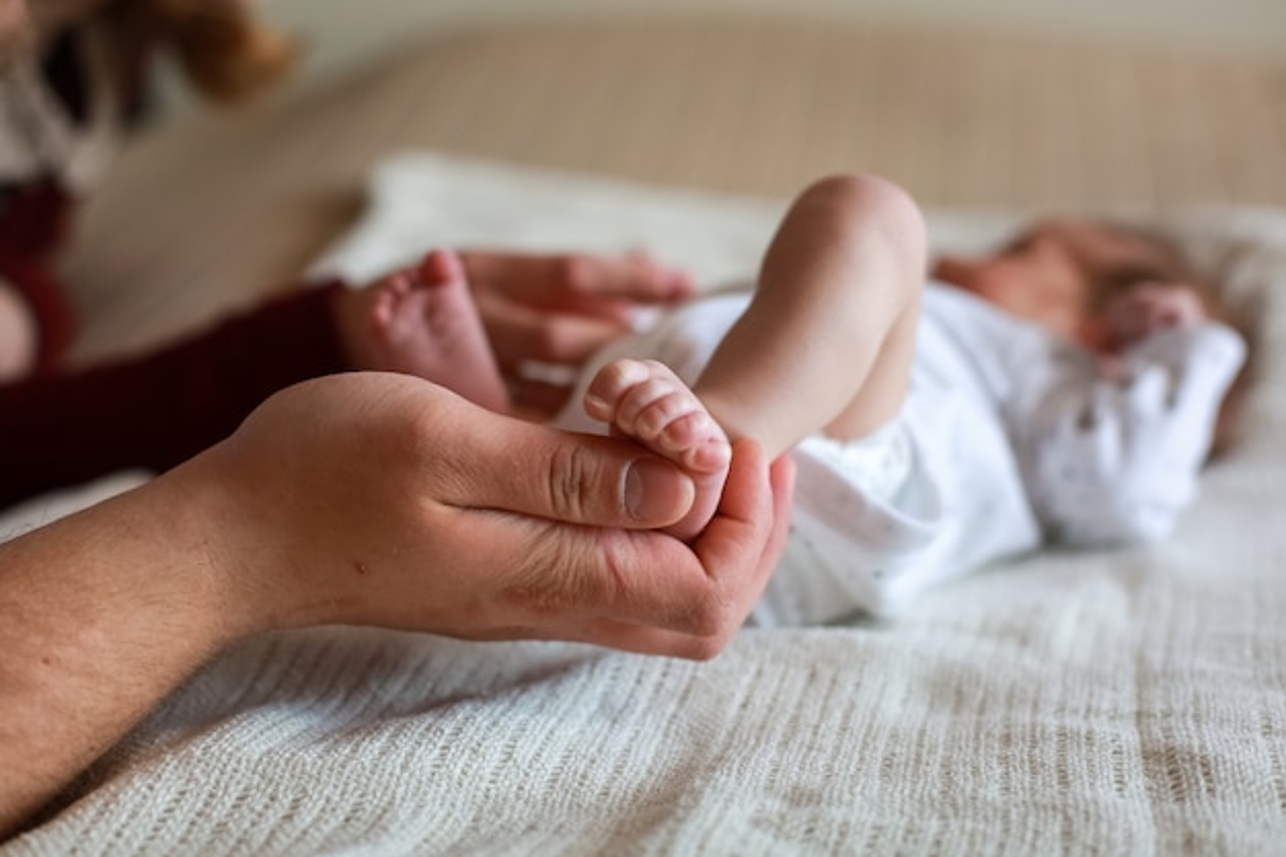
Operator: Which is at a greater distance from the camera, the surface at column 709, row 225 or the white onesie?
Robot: the surface at column 709, row 225
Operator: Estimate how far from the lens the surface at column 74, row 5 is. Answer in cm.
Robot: 118.3cm
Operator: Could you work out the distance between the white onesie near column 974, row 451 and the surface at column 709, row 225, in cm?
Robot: 32.5cm
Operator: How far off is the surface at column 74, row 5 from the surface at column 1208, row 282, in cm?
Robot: 59.6cm
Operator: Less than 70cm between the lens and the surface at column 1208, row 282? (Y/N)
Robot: N
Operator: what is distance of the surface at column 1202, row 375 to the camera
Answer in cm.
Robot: 92.8cm
